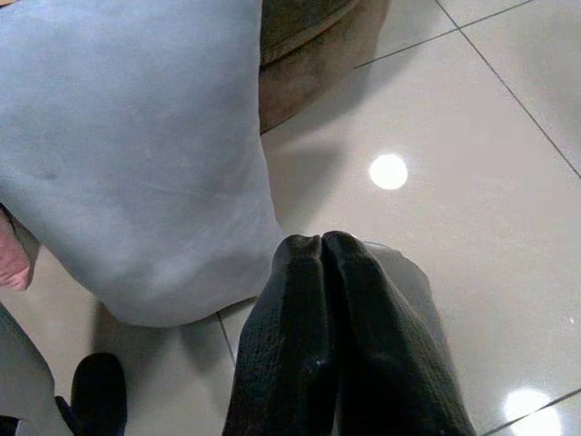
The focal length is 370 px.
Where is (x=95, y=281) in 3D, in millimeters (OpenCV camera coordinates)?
(-178, 61, 338)

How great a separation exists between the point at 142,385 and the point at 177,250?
0.30 metres

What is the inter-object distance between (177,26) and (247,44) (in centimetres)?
4.3

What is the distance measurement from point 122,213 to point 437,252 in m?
0.44

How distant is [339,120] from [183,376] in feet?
1.52

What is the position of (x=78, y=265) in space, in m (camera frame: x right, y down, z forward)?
(-0.184, 0.045, 0.322)

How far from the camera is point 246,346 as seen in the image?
64 millimetres

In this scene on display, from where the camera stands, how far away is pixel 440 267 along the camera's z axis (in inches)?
21.04

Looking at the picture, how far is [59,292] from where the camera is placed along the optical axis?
55.5cm

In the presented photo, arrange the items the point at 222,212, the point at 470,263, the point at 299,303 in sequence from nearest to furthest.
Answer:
the point at 299,303 → the point at 222,212 → the point at 470,263

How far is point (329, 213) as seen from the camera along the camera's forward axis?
0.58 meters

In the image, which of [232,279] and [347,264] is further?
[232,279]

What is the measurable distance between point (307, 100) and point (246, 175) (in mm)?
320

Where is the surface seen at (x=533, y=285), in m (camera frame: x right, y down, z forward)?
(0.342, 0.100, 0.516)

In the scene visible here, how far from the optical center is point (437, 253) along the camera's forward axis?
542 millimetres

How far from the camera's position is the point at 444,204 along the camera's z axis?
566 mm

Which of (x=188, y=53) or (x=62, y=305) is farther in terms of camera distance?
(x=62, y=305)

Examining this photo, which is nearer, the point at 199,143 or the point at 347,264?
the point at 347,264

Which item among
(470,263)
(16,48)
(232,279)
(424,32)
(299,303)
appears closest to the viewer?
(299,303)

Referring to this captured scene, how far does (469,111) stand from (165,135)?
54.6cm

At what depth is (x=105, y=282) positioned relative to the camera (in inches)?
13.34

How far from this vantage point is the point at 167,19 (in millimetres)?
215

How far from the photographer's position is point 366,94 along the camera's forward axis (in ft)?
2.10
